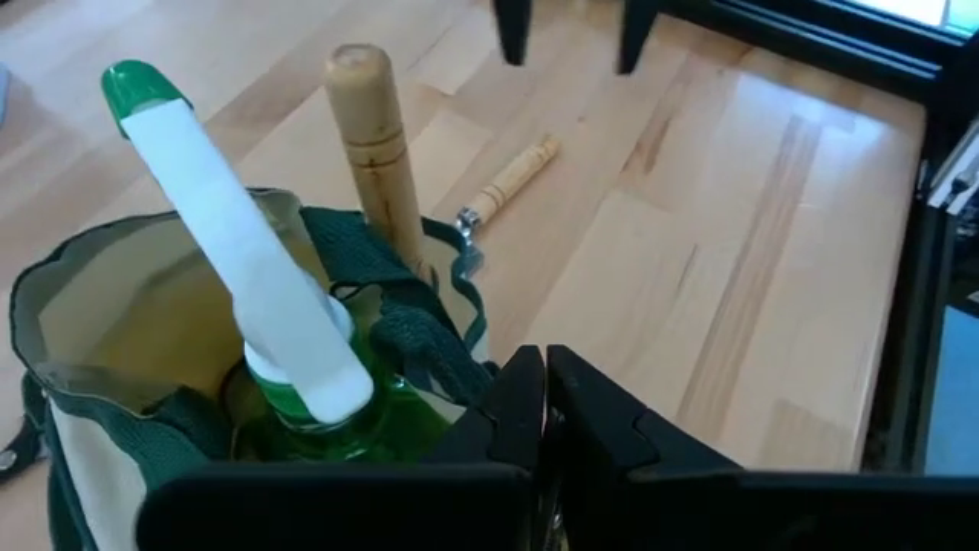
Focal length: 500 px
> If someone blew on the bag at pixel 124,331 from the side facing the middle of the photo, which way would it drift in the image, right or left?
left
> Rotating the image by a full turn, which half holds the bag at pixel 124,331, right or left?
left
